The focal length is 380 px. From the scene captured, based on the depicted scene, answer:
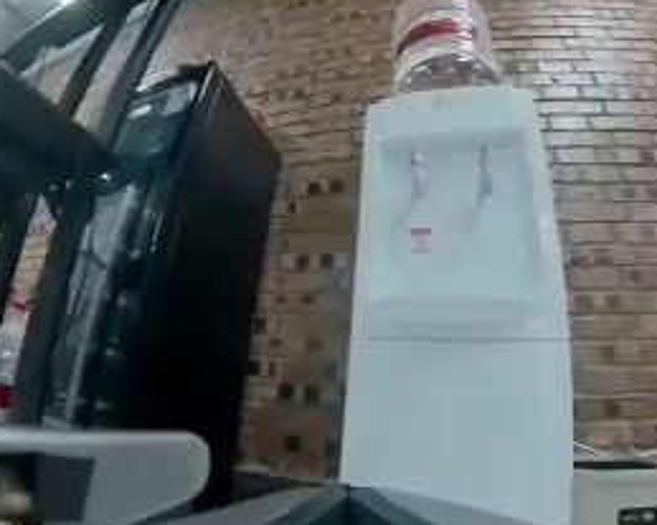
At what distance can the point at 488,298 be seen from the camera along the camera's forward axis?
45.4cm

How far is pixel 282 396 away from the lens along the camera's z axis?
92.0 cm

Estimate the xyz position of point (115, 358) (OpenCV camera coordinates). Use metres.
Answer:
(-0.375, 0.162, 0.614)

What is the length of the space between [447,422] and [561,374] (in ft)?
0.513

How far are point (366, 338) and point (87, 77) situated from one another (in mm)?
858

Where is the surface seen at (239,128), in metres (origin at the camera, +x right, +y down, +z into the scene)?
(-0.229, -0.348, 0.966)

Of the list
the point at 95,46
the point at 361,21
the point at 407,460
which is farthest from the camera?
the point at 361,21

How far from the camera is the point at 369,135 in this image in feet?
2.139

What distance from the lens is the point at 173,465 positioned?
11.6 cm

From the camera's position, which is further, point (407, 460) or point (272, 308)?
point (272, 308)

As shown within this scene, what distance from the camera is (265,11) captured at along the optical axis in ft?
5.242

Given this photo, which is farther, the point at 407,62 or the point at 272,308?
the point at 272,308

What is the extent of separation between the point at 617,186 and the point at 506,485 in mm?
855

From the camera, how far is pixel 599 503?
1.201 ft

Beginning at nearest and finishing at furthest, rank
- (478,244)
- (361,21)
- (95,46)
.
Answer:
(478,244) < (95,46) < (361,21)

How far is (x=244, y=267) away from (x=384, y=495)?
35.72 inches

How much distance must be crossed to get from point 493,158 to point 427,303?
0.265 meters

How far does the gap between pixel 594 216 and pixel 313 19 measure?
4.260 ft

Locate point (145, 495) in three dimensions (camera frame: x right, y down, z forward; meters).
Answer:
(-0.061, 0.074, 0.105)

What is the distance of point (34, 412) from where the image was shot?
468mm

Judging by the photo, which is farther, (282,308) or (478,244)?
(282,308)

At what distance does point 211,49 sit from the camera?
5.266ft

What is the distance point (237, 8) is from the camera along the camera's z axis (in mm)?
1686
